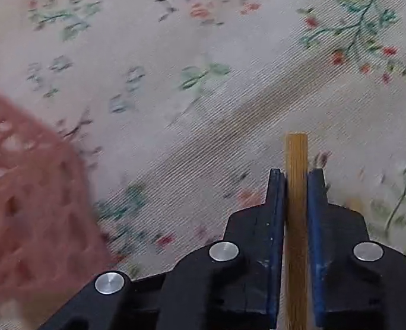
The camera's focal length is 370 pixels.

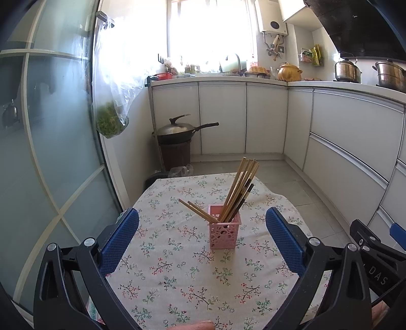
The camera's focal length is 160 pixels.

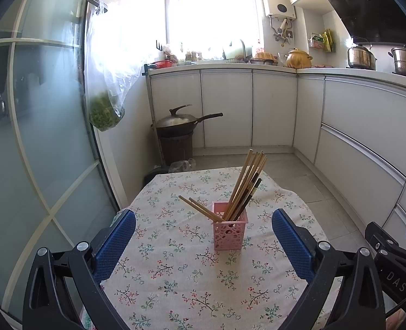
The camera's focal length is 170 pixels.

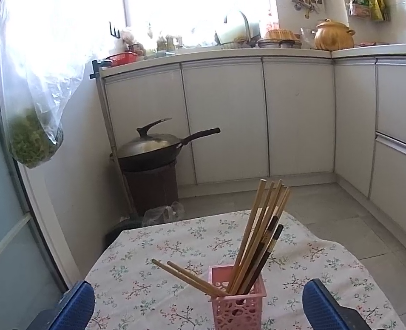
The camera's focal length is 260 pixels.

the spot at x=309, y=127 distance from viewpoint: 133.8 cm.
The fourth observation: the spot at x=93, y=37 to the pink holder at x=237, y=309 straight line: 132.4 cm.
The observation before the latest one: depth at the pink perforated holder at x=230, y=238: 35.0 cm.
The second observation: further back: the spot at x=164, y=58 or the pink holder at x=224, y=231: The spot at x=164, y=58.
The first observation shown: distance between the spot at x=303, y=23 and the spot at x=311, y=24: 0.4 cm.
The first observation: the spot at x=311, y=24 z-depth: 14.4 cm.
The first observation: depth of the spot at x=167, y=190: 14.7 cm.
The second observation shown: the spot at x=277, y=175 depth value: 121.7 cm.
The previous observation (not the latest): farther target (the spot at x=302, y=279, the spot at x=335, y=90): The spot at x=335, y=90.
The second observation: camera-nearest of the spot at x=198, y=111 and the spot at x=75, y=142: The spot at x=75, y=142.
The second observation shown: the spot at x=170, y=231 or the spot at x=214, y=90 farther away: The spot at x=214, y=90.
